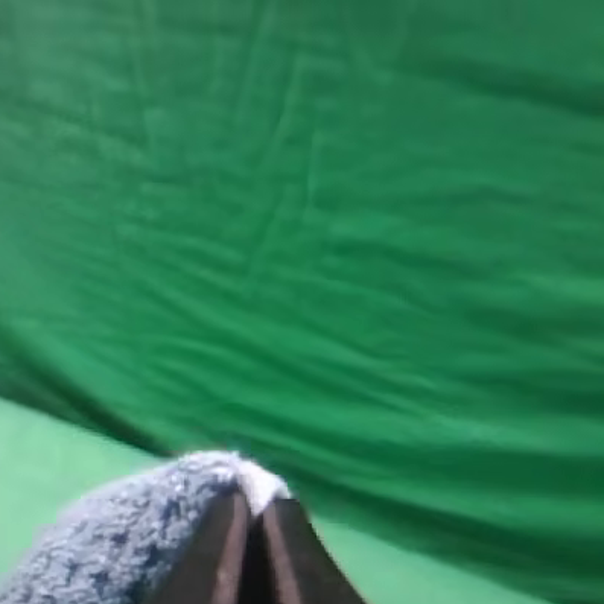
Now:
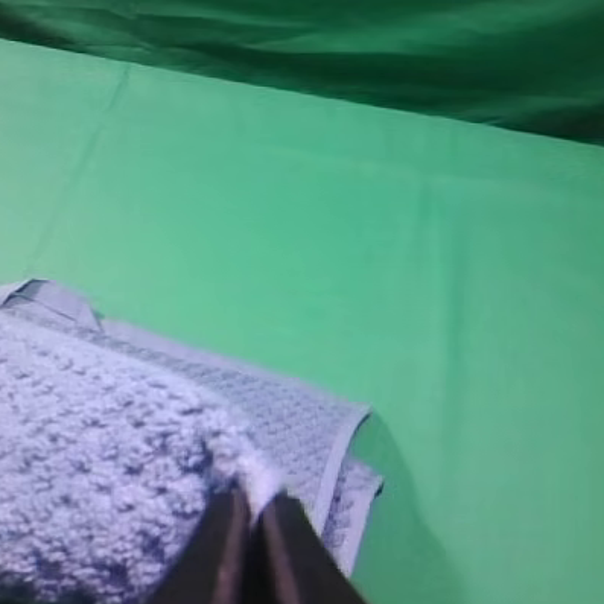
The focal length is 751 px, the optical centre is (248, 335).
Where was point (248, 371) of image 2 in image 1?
out of view
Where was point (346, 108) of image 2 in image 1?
[431, 566]
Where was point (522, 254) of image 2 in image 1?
out of view
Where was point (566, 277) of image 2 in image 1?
out of view
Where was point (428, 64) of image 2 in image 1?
[517, 532]
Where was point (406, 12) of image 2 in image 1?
[500, 489]
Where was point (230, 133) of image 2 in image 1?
hidden
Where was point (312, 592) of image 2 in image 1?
on the gripper
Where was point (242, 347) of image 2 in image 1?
out of view
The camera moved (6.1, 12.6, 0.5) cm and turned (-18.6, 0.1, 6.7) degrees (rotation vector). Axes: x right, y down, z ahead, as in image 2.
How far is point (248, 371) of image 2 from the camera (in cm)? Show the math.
Same point in image 1: out of view, so can't triangulate
Depth by eye ≈ 42.0 cm
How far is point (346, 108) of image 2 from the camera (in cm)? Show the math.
Same point in image 1: (431, 566)
Lens distortion: small
With the camera's turn undone = (431, 566) rotated by (18.6, -0.1, -6.7) degrees = (433, 294)
Parallax in y = 294 − 108 = 186 px
Pixels from centre = 294 − 335 = -41 px
Depth = (focal length × move down − pixels from centre × move ahead) ÷ parallax = (751 × 12.6 − (-41) × 0.5) ÷ 186 = (9462.6 − (-20.5)) ÷ 186 = 9483.1 ÷ 186 = 51.0 cm
